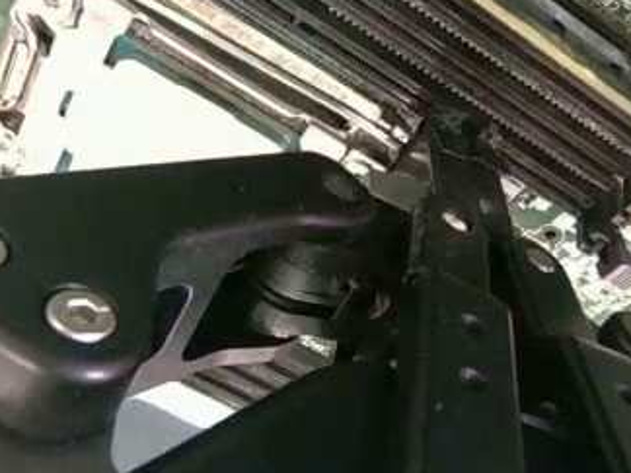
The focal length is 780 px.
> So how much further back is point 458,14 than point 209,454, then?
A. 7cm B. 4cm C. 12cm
A
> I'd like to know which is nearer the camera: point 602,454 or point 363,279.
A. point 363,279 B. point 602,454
B
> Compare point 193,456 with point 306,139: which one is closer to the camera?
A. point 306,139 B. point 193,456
B
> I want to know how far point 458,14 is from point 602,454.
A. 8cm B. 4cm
A
